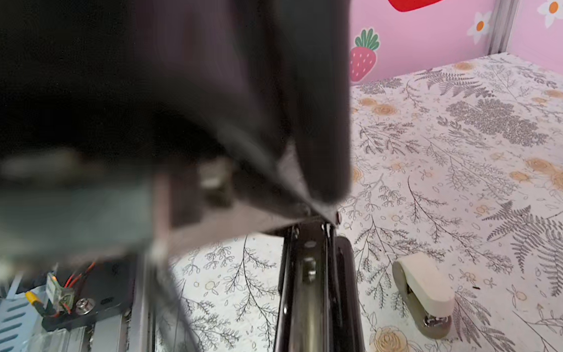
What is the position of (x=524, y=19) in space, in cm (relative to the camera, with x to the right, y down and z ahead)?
(50.3, -30.0, 66.9)

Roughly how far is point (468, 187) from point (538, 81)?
351 millimetres

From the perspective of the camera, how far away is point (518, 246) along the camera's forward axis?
300 mm

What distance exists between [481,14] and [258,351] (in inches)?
30.68

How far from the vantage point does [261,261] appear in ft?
1.111

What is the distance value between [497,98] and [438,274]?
0.421 metres

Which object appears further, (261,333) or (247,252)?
(247,252)

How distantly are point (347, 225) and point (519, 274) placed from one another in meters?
0.169

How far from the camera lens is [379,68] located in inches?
27.99

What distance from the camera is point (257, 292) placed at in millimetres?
309

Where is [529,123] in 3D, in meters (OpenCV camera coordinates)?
(0.370, -0.074, 0.469)

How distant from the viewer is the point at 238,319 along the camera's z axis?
0.291 metres

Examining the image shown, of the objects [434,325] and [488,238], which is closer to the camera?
[434,325]

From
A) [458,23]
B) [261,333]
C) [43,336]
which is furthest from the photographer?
[458,23]

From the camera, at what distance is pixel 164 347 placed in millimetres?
282

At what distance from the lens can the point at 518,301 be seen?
0.839 ft

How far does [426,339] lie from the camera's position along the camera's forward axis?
0.808ft

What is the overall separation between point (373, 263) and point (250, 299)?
0.120m

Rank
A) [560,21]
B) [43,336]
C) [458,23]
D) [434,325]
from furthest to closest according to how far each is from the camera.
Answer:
1. [458,23]
2. [560,21]
3. [43,336]
4. [434,325]

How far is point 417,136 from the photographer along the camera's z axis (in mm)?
481

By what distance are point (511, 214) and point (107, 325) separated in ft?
1.342

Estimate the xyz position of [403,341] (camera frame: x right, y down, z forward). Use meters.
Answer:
(0.098, 0.124, 0.249)

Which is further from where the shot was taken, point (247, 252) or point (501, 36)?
point (501, 36)
